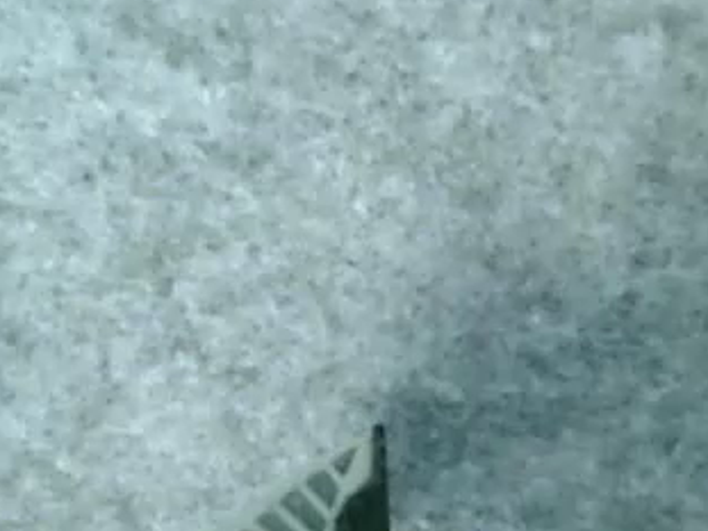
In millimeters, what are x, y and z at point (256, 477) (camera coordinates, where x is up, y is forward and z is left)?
(-31, 151, 14)

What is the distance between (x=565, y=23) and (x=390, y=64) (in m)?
0.02

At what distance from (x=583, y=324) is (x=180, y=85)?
0.201ft

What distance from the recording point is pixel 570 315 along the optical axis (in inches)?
5.35

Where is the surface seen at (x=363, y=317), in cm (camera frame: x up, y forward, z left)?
(-0.7, 14.1, -0.1)

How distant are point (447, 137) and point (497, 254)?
0.66 inches

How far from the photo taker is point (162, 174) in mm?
140

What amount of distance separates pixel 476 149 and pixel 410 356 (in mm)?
30

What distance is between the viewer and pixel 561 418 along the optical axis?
0.14 m

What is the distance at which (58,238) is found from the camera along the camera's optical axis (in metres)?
0.15

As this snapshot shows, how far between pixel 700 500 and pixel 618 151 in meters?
0.05

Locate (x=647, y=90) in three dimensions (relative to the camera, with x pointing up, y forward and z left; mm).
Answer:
(22, 126, -37)

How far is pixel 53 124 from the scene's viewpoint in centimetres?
14.1

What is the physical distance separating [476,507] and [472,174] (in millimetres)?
49

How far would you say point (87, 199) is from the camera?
0.14 metres

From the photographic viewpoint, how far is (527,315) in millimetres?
137

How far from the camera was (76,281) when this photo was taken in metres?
0.15

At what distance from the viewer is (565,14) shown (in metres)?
0.12
